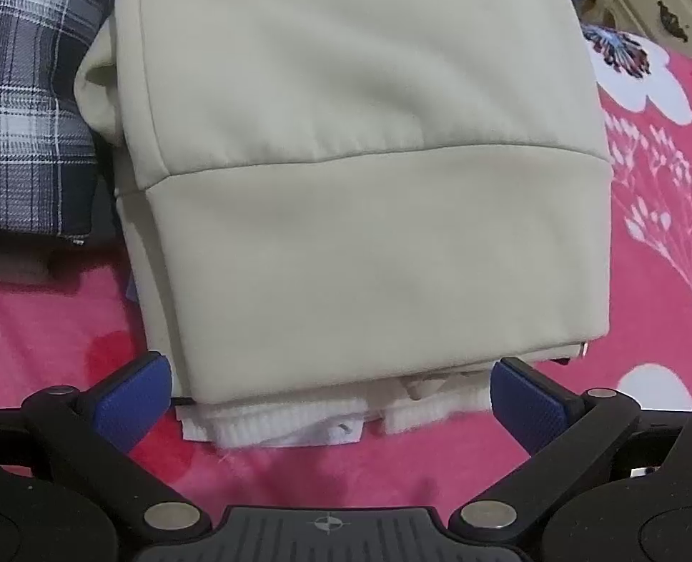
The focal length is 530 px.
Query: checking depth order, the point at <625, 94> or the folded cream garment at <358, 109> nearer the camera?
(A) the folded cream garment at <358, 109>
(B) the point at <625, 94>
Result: (A) the folded cream garment at <358, 109>
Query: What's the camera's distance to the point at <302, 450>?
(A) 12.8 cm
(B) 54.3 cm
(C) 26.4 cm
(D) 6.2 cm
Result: (C) 26.4 cm
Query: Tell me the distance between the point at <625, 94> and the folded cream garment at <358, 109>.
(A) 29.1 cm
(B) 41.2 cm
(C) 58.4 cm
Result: (B) 41.2 cm
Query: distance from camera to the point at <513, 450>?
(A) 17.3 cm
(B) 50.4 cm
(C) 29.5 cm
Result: (C) 29.5 cm
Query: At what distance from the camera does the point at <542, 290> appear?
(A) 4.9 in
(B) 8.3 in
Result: (B) 8.3 in
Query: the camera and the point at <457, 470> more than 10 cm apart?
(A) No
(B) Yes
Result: (B) Yes
